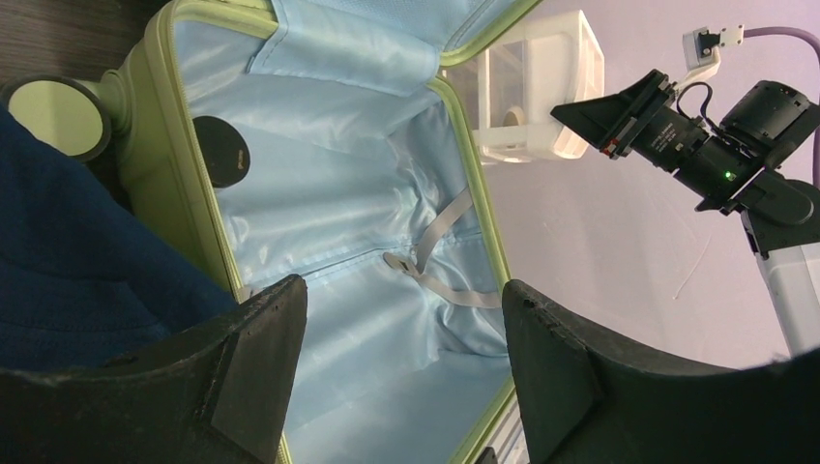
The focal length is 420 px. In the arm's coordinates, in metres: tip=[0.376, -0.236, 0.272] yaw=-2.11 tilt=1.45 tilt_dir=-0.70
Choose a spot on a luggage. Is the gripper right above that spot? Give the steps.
Luggage: pixel (300, 164)
Spot straight below the gripper: (110, 364)
Offset right in the image ≈ 0.114 m
Offset up in the image ≈ 0.232 m
Image right, in the arm's axes = (cos(yaw), sin(yaw)) = (cos(-2.11), sin(-2.11)) = (-0.513, -0.858)
Image up, in the arm's axes = (-sin(yaw), cos(yaw)) = (0.858, -0.513)
Move = offset right * image right + offset up * image up = 0.114 * (-0.513, -0.858) + 0.232 * (0.858, -0.513) = (0.141, -0.217) m
Goal = tip + move = (0.376, -0.236) + (0.141, -0.217) = (0.517, -0.453) m
Length of the move = sqrt(0.141^2 + (-0.217)^2) = 0.259 m
Lined up (within 0.02 m)? 0.259 >= 0.02, so no
